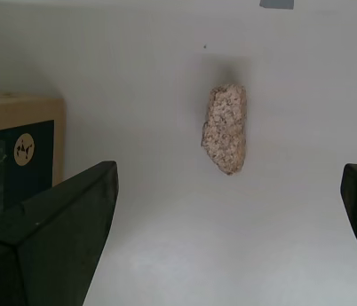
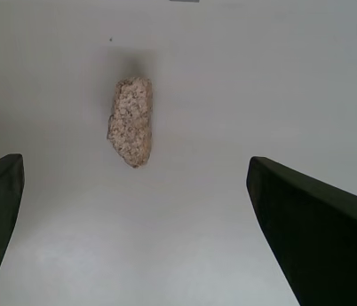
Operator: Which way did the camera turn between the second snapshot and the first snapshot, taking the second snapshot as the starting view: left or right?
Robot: Left
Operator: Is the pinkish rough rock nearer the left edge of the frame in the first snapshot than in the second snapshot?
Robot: No
